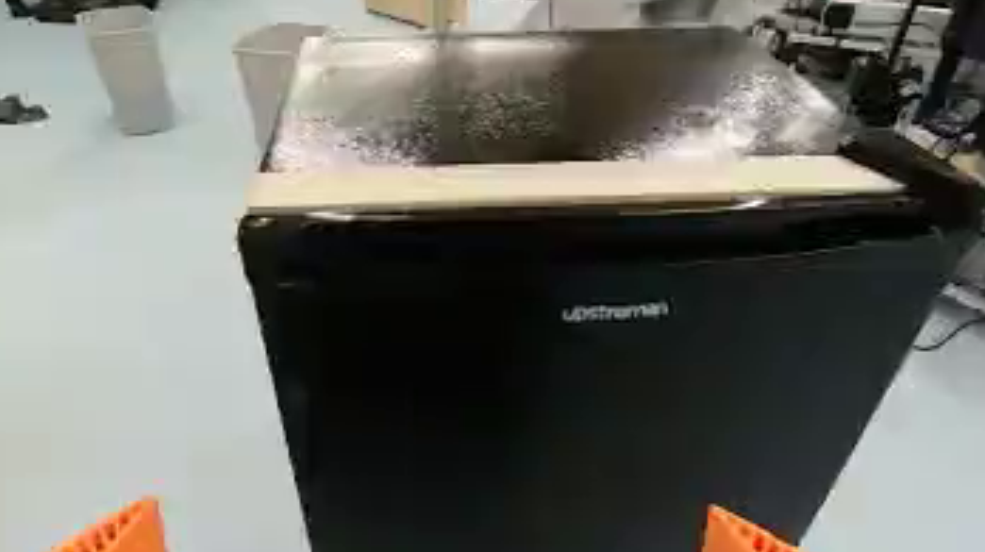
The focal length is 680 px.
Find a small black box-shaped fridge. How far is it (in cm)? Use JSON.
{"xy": [556, 431], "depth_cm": 51.9}
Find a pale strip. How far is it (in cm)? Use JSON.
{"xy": [570, 185], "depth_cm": 44.8}
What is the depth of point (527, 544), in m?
0.615
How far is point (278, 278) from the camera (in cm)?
42.3
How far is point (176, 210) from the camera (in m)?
2.123
